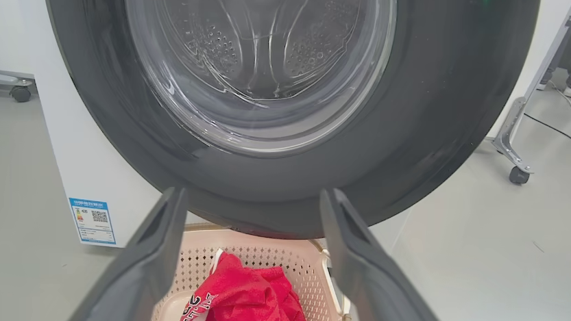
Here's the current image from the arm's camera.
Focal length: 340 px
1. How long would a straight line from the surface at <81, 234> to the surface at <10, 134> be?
453 mm.
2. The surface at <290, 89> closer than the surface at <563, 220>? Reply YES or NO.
YES.
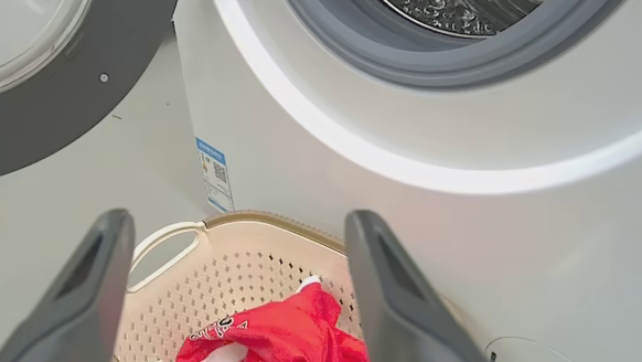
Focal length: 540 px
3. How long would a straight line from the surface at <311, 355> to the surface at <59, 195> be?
579 mm.
